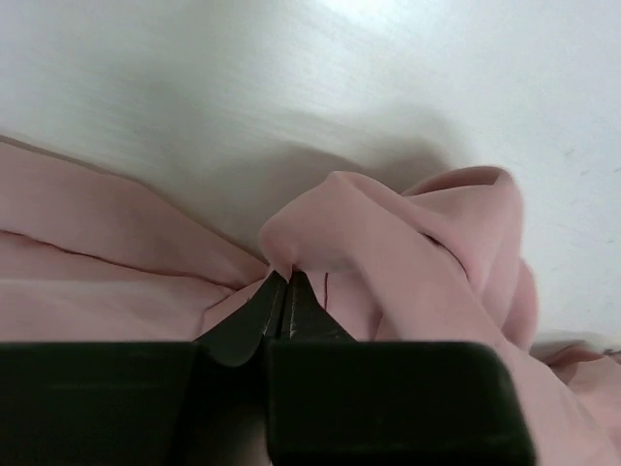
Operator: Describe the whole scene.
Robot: A piece of soft pink fabric lies bunched and folded across a smooth, pale surface. The dark tips of a gripper reach in from the bottom edge and meet at the cloth, which rises in a loose fold beside them. Soft shadows fall on the surface behind the fabric.
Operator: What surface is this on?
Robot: It is a smooth, whitish surface with a slight sheen.
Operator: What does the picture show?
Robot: A black gripper is at a folded piece of pink cloth on a pale surface.
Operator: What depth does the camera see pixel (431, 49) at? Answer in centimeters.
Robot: 15.3
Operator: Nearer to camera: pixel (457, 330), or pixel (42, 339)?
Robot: pixel (457, 330)
